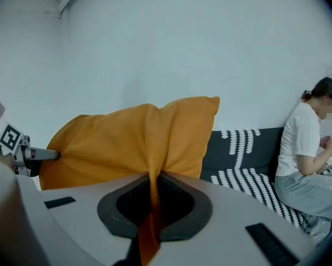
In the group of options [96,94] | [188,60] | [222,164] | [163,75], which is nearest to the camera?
[188,60]

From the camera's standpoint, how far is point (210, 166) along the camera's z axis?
706 mm

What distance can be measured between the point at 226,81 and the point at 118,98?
2.868 ft

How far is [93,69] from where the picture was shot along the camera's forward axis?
0.657m

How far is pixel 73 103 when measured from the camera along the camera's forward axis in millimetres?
922

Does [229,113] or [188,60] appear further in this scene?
[229,113]

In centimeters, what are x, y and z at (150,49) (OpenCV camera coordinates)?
(-9.6, -59.0, 50.3)

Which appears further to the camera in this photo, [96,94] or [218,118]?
[96,94]

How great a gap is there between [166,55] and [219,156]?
819mm

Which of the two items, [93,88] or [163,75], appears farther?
[93,88]

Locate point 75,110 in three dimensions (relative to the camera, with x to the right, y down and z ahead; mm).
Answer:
(-1279, -294, 957)

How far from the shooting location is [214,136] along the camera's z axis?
2.155ft

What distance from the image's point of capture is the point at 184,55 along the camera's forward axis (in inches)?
19.27

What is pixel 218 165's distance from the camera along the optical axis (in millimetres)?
687

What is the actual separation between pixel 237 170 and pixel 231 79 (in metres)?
0.674

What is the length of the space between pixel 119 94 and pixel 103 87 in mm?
226

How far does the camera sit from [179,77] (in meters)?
0.568

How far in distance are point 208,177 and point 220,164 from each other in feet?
0.435

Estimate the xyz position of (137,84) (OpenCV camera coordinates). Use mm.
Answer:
(-220, -385, 654)

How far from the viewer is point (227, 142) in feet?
2.056

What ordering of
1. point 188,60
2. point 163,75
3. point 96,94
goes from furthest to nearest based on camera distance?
point 96,94, point 163,75, point 188,60

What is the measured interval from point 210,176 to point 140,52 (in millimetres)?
1077

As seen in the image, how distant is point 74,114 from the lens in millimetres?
966
